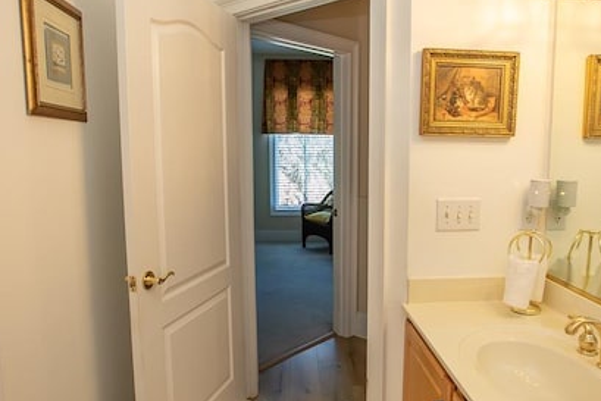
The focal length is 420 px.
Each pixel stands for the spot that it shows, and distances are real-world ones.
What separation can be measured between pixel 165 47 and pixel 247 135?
71 cm

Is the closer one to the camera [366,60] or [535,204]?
[535,204]

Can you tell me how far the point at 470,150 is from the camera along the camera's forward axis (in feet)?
4.95

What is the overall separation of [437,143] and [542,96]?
440 mm

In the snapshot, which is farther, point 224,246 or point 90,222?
point 224,246

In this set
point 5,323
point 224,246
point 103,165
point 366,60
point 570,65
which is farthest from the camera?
point 366,60

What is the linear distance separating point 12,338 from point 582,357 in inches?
60.8

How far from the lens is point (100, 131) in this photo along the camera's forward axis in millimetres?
1658

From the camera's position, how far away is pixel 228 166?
204cm

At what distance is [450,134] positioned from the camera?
149 cm

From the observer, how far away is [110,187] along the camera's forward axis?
5.73 ft

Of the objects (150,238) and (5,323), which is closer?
(5,323)

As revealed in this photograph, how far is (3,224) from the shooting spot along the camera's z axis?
1.14 metres

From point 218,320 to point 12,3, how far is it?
1429mm

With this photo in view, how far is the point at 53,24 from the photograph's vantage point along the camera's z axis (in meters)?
1.33

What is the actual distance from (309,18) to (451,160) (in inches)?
62.9

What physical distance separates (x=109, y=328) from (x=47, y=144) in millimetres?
794

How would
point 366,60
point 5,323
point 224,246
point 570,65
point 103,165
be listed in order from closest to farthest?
point 5,323, point 570,65, point 103,165, point 224,246, point 366,60

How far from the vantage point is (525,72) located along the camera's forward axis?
149 centimetres

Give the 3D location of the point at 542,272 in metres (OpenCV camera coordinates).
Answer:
(0.86, 0.25, 1.42)

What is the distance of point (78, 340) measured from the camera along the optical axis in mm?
1503

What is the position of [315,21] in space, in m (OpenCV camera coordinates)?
(0.10, -1.15, 2.68)

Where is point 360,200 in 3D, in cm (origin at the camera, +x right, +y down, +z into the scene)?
(44, 0, 300)
